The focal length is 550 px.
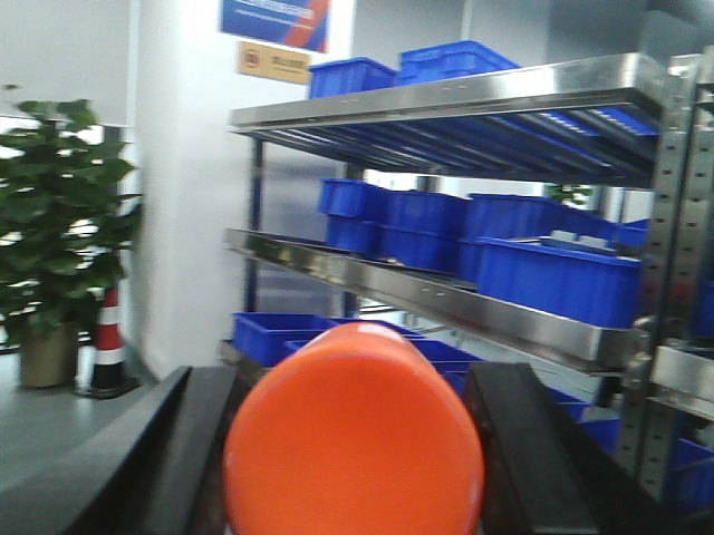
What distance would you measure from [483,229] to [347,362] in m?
1.670

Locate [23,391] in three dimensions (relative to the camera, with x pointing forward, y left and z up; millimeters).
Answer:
(3051, 1687, -786)

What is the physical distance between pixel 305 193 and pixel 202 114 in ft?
2.355

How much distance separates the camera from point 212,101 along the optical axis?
2981 millimetres

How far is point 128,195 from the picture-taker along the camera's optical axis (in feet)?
10.971

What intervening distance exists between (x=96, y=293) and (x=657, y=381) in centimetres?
281.5

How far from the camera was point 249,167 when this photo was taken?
3.092 metres

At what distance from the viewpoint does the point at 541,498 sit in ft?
0.245

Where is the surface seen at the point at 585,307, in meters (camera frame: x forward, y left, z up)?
(1.165, -0.524, -0.126)

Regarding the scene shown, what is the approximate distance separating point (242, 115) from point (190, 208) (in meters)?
0.726

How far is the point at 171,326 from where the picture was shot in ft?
9.820

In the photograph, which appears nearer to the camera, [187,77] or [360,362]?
[360,362]

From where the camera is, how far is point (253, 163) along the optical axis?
10.037ft

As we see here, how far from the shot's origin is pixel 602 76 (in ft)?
3.670

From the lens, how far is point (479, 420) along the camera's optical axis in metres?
0.097

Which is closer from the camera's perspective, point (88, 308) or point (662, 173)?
point (662, 173)

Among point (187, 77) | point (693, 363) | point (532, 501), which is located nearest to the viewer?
point (532, 501)

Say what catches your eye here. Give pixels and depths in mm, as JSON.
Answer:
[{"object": "large orange cylinder", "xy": [354, 439], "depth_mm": 88}]
